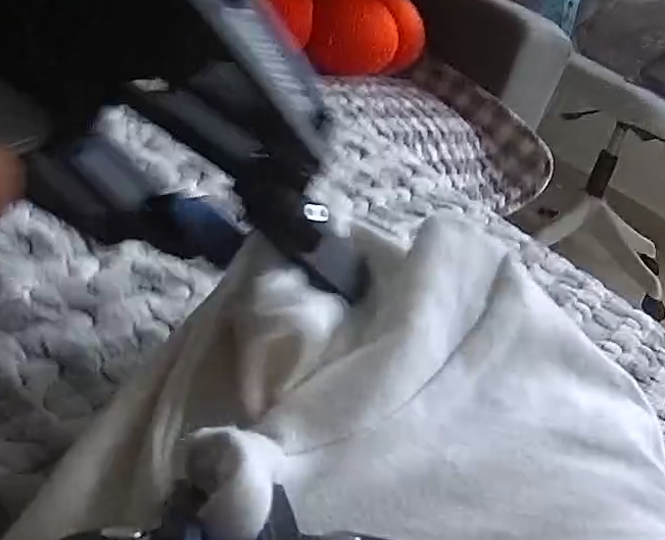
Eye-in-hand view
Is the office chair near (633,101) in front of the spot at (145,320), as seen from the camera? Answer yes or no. no
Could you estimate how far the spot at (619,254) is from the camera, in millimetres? 1705
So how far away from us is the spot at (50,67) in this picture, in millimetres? 166
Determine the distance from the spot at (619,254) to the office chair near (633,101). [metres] 0.411
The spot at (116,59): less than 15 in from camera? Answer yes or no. yes
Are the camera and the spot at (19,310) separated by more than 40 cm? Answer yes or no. no
